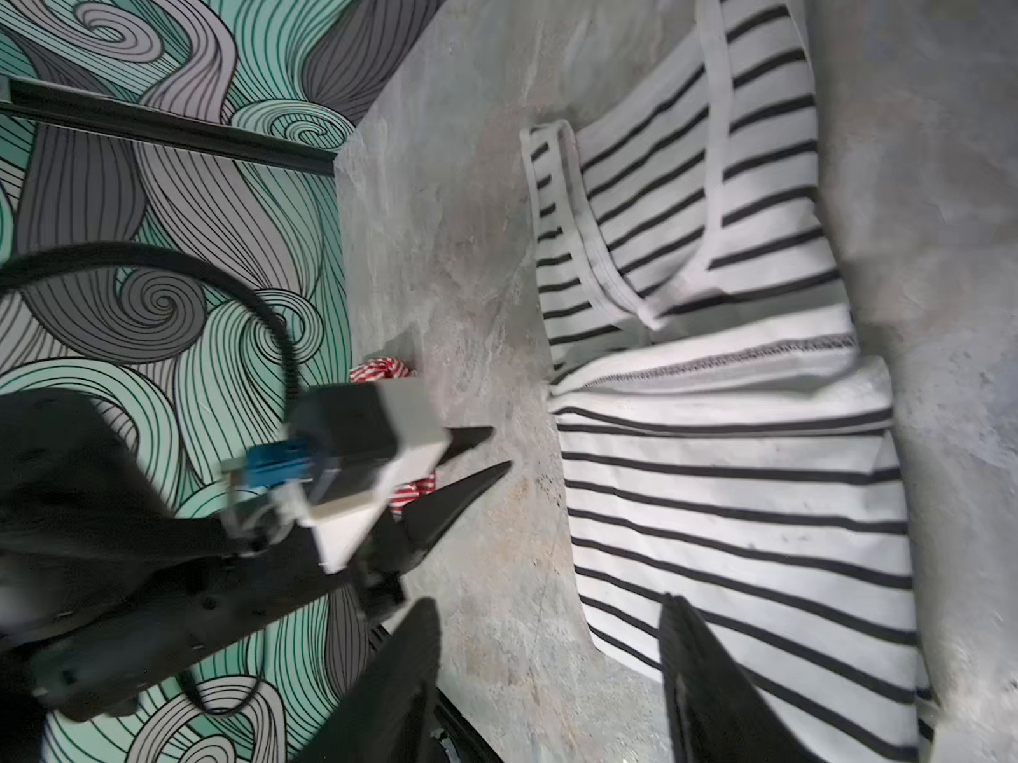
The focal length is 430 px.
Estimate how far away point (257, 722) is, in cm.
65.0
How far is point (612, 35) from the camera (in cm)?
26.5
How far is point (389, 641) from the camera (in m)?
0.08
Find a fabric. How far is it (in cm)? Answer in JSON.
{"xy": [719, 406], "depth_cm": 21.2}
